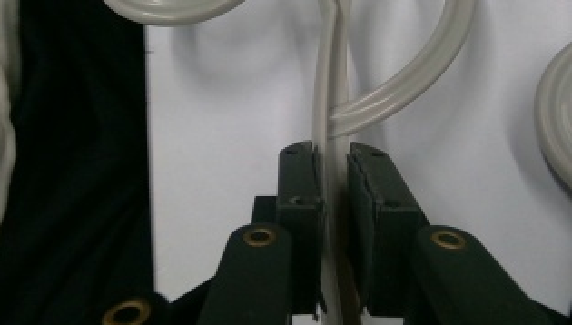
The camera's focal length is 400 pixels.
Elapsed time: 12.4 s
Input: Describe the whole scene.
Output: Two dark gripper fingers reach up from the bottom of the photo, on either side of a pale, tube-like strip. More pale, curved pieces lie around it on a white surface. A black area runs down the left side.
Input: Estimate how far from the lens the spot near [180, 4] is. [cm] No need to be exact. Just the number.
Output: 12
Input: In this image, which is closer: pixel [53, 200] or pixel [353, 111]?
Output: pixel [353, 111]
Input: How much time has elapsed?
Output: 12.4 seconds
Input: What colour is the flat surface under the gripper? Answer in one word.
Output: White
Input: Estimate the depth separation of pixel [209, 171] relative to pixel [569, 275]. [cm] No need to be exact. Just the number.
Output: 3
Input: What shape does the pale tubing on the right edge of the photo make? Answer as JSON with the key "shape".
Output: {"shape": "curved"}
